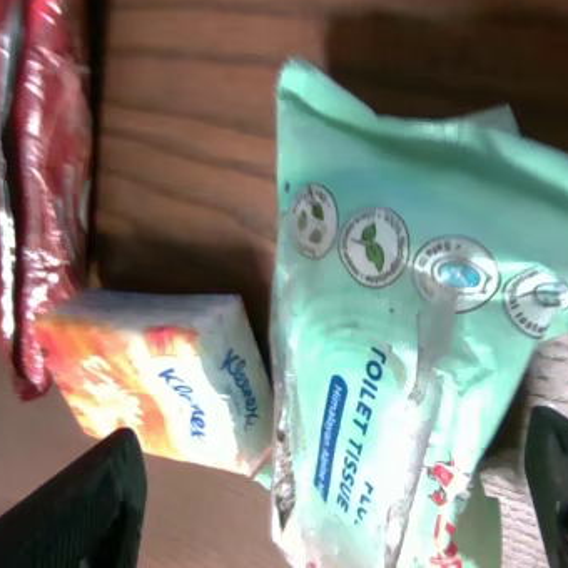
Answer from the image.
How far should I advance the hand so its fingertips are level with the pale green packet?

0.6 inches

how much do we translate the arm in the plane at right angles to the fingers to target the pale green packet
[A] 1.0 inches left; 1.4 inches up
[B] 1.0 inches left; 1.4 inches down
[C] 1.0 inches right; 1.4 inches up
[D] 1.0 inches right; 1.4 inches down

[C]

